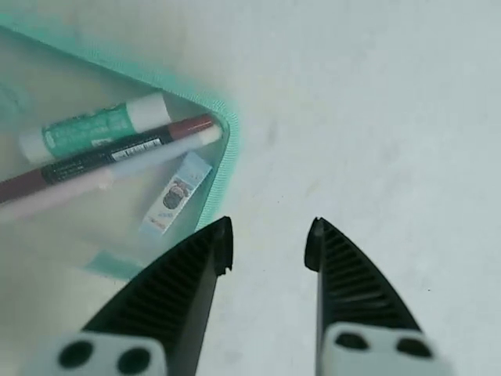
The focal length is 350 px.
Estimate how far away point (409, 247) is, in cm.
26.8
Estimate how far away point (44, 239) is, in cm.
24.6
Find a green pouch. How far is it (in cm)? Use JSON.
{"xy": [58, 76], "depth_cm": 23.5}
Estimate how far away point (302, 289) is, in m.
0.268
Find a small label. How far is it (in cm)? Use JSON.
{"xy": [142, 148], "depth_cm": 24.0}
